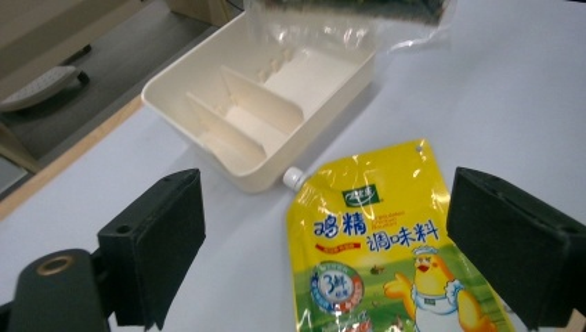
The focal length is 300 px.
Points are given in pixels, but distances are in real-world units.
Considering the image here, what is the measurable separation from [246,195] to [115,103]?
4.728 feet

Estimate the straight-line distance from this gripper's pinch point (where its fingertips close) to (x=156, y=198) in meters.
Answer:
0.058

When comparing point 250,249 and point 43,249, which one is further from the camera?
point 43,249

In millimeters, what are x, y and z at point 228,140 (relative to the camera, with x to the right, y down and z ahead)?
(-70, -27, 329)

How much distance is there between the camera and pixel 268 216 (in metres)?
0.293

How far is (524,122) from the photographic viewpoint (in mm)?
299

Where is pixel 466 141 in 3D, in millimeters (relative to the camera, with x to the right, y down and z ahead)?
(175, -24, 299)

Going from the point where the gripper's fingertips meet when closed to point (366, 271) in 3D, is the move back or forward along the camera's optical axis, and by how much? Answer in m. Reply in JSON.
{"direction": "forward", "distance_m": 0.119}

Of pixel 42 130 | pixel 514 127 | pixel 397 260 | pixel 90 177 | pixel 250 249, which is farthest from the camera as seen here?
pixel 42 130

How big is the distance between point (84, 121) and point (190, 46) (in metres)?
0.644

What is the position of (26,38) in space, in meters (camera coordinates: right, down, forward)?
(-0.928, -0.445, 1.041)

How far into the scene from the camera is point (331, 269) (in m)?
0.235

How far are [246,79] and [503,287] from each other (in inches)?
11.54

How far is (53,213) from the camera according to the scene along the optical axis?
345 millimetres

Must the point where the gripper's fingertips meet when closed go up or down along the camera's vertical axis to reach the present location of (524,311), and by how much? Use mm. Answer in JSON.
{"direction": "down", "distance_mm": 27}

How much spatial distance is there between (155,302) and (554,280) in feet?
0.281

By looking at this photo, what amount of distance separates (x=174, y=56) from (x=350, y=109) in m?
1.501

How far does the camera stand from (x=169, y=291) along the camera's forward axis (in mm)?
75

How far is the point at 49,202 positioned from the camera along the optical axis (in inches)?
14.02

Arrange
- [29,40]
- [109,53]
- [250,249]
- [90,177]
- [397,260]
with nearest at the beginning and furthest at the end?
[397,260]
[250,249]
[90,177]
[29,40]
[109,53]

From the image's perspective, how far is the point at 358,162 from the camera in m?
0.296

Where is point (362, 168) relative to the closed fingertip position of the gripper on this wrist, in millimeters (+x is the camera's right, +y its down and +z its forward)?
(58, -4, 181)

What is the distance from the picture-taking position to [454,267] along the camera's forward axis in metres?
0.225

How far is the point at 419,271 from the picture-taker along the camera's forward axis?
8.88 inches

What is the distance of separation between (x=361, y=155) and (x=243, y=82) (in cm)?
14.9

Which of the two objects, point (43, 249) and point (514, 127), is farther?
point (43, 249)

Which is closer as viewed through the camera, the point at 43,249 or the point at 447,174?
the point at 447,174
